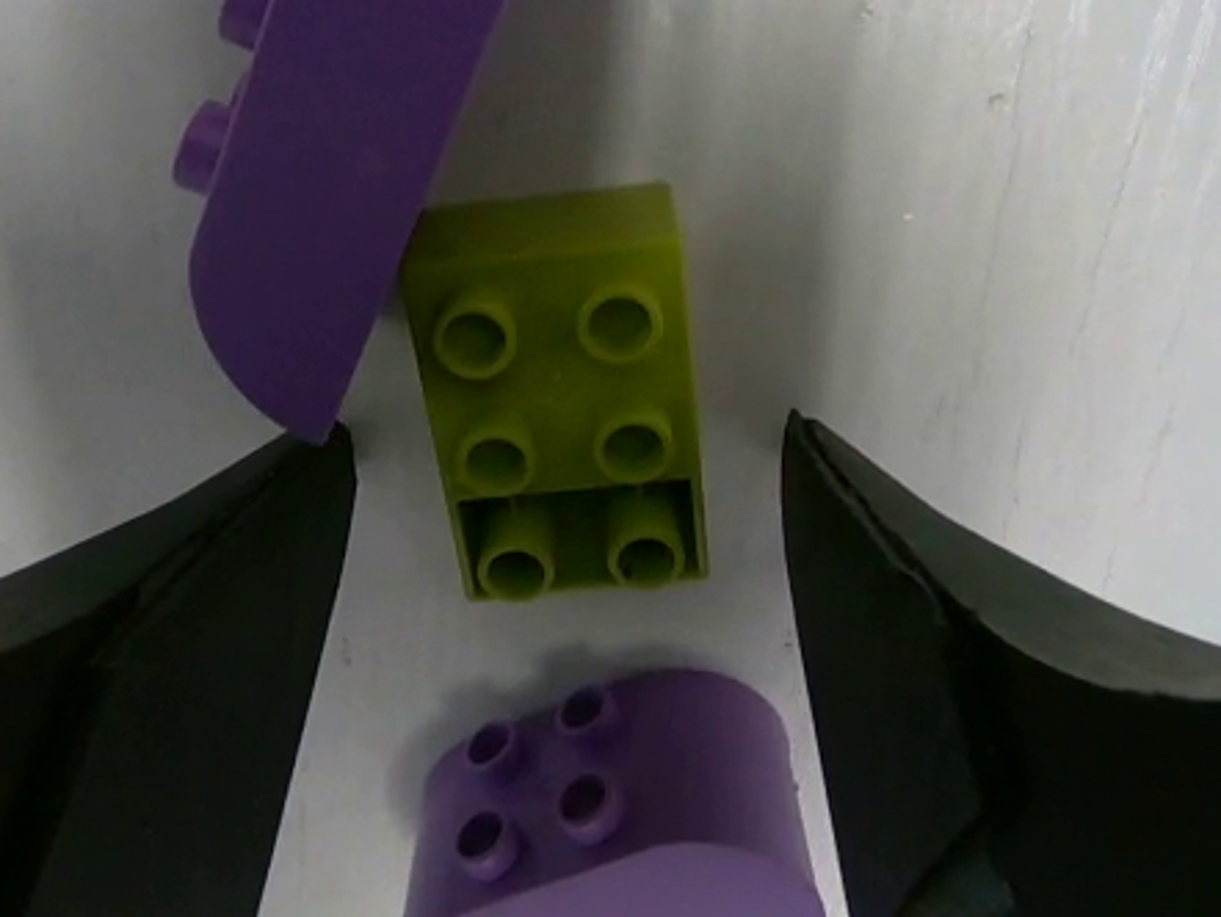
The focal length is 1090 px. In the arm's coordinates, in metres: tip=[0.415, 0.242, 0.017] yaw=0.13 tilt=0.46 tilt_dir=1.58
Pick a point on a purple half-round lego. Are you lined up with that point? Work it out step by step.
Purple half-round lego: pixel (625, 813)
Going straight down, the gripper lands at: (560, 418)
Error right in the picture ≈ 0.008 m
Error up in the picture ≈ -0.048 m
Picture right, in the arm's axes = (cos(yaw), sin(yaw)) = (cos(0.13), sin(0.13)) = (0.992, 0.130)
Picture up, in the arm's axes = (-sin(yaw), cos(yaw)) = (-0.130, 0.992)
Move = error right · picture right + error up · picture up = 0.008 · (0.992, 0.130) + (-0.048) · (-0.130, 0.992) = (0.014, -0.047) m
Goal = tip + move = (0.415, 0.242) + (0.014, -0.047) = (0.429, 0.195) m
Distance to move = √(0.014² + (-0.047)²) = 0.049 m
Lined up (within 0.02 m)? 0.049 ≥ 0.02, so no
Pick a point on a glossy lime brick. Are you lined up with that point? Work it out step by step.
Glossy lime brick: pixel (545, 302)
Going straight down, the gripper lands at: (560, 418)
Error right in the picture ≈ -0.002 m
Error up in the picture ≈ 0.026 m
Picture right, in the arm's axes = (cos(yaw), sin(yaw)) = (cos(0.13), sin(0.13)) = (0.992, 0.130)
Picture up, in the arm's axes = (-sin(yaw), cos(yaw)) = (-0.130, 0.992)
Move = error right · picture right + error up · picture up = -0.002 · (0.992, 0.130) + 0.026 · (-0.130, 0.992) = (-0.005, 0.026) m
Goal = tip + move = (0.415, 0.242) + (-0.005, 0.026) = (0.410, 0.268) m
Distance to move = √((-0.005)² + 0.026²) = 0.026 m
Lined up (within 0.02 m)? 0.026 ≥ 0.02, so no
